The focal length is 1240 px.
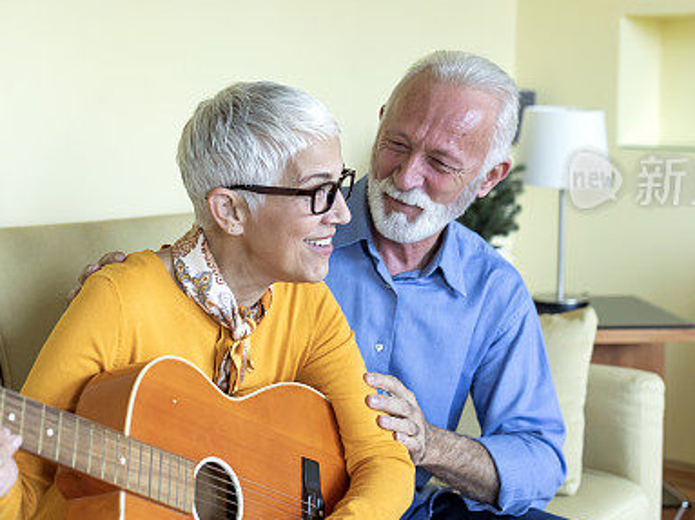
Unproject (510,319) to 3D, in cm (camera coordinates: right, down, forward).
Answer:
(28, 10, 220)

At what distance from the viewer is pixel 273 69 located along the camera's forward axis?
3.46 m

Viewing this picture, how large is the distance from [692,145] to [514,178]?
34.1 inches

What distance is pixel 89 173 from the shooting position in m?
2.88

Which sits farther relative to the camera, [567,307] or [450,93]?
[567,307]

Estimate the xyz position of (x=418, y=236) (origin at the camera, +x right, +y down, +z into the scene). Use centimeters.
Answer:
(12, -4, 215)

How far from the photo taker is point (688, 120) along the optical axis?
15.0 feet

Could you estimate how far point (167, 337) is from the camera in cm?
171

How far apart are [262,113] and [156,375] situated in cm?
40

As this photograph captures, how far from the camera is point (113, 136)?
294 cm

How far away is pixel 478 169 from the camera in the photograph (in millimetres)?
2218

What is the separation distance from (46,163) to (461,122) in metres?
1.05

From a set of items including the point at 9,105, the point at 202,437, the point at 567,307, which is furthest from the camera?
the point at 567,307

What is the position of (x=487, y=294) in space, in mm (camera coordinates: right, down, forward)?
(241, 59, 2194)

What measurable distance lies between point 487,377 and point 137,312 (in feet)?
2.49

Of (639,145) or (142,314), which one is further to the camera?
(639,145)

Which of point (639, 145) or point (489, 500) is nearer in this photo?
point (489, 500)

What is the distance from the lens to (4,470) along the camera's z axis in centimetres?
135

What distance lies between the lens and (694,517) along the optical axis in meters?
4.03

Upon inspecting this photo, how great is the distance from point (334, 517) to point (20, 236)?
2.71ft

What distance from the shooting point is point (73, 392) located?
160 centimetres

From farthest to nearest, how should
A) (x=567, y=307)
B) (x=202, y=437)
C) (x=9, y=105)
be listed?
(x=567, y=307)
(x=9, y=105)
(x=202, y=437)

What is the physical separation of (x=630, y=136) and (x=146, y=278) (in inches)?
122
